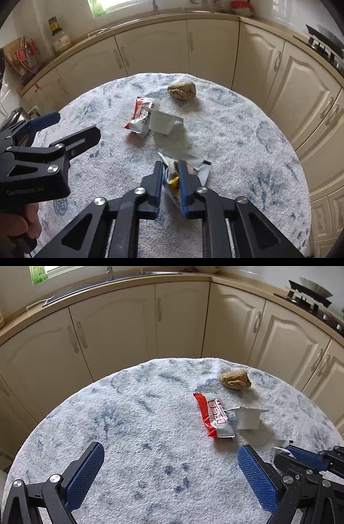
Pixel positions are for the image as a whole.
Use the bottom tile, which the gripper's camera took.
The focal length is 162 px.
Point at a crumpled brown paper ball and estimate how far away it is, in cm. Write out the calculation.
Position in the image: (235, 379)
Edge pixels: (232, 370), (238, 390)
Size in pixels = sqrt((238 - 232)**2 + (390 - 370)**2) = 21 px
Real size ~ 3.0 cm
Depth = focal length * real size / size in pixels = 162 * 3.0 / 21 = 23.1 cm
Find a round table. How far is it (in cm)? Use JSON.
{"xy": [131, 425], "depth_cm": 19.2}
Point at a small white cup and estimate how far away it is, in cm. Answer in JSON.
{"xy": [247, 418], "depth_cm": 18.0}
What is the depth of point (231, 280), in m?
0.768
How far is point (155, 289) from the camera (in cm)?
66.5
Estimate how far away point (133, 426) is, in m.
0.192
